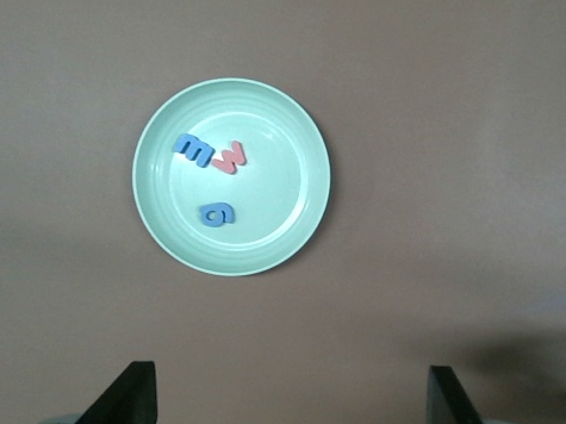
pixel (199, 376) camera range	50.8 centimeters.
pixel (192, 379) camera range	50.9 centimeters.
pixel (33, 263) camera range	51.8 centimeters.
